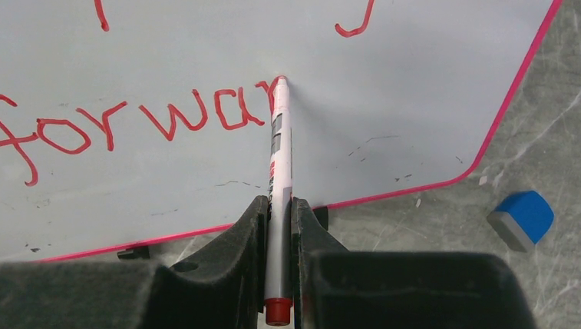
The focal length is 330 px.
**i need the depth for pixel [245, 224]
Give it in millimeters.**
Approximately 112 millimeters.

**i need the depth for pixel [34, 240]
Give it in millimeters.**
Approximately 246 millimeters.

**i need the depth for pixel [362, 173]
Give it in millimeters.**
Approximately 264 millimeters.

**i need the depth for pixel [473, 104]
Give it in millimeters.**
Approximately 235 millimeters.

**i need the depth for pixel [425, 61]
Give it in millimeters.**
Approximately 199 millimeters.

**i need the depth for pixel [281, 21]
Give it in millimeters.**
Approximately 165 millimeters.

